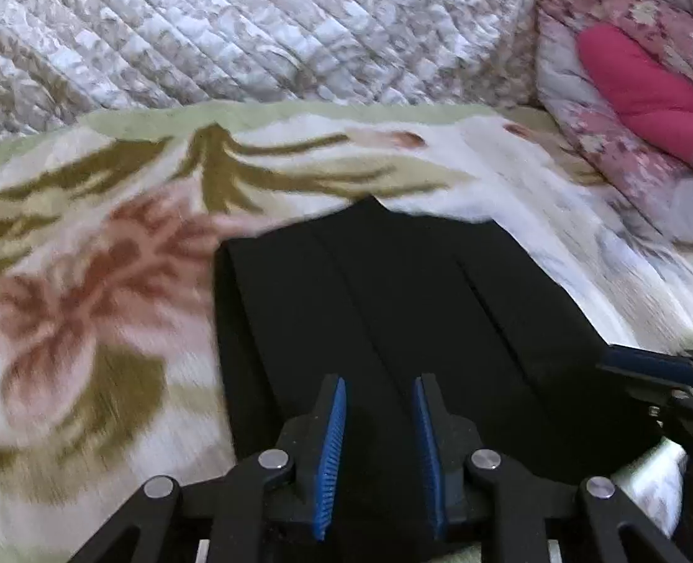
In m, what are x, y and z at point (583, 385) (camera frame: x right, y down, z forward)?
(0.120, 0.053, 0.163)

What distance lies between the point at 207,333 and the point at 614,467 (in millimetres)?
221

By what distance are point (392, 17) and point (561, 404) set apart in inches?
18.17

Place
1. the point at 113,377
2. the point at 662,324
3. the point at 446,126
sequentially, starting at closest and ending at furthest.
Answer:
the point at 113,377, the point at 662,324, the point at 446,126

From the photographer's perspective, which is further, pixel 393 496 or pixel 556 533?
pixel 393 496

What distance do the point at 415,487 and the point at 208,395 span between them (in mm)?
103

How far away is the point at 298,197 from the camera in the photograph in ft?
0.977

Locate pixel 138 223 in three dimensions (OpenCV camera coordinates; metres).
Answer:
(-0.148, -0.041, 0.239)

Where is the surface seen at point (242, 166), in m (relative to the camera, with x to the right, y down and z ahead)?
(-0.095, -0.104, 0.326)

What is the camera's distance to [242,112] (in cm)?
38.1

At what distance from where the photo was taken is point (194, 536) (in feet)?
0.211

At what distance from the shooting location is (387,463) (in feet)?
0.457

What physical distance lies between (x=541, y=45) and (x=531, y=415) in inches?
22.52

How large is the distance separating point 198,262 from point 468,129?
0.354 m

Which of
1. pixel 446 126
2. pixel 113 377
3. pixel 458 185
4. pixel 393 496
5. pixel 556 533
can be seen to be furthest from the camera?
pixel 446 126

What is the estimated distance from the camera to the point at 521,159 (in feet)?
1.206

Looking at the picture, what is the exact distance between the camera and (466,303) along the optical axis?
0.652 ft

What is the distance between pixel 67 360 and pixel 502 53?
62.2 cm

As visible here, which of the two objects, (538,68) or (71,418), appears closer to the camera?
(71,418)

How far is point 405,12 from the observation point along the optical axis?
39.6 centimetres

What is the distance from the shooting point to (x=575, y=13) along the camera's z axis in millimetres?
380

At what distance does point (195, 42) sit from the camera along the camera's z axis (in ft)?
1.168

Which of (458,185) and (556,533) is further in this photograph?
(458,185)
